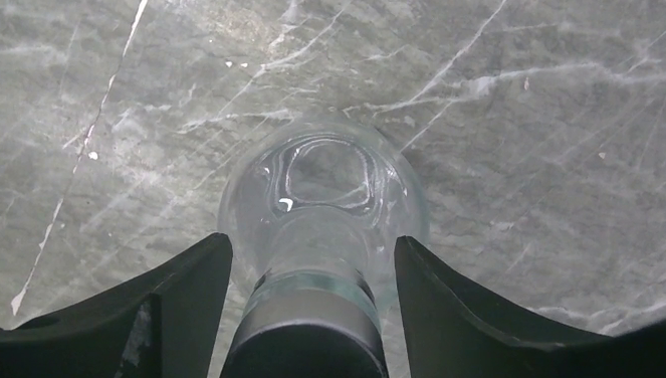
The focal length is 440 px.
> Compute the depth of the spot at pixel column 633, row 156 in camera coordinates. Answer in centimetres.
31.5
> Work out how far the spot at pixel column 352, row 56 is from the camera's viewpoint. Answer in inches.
11.8
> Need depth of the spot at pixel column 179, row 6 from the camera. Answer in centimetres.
29.4
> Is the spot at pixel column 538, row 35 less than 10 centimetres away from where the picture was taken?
no
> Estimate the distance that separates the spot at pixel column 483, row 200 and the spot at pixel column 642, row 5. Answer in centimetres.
16.7
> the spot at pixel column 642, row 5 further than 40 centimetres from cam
no
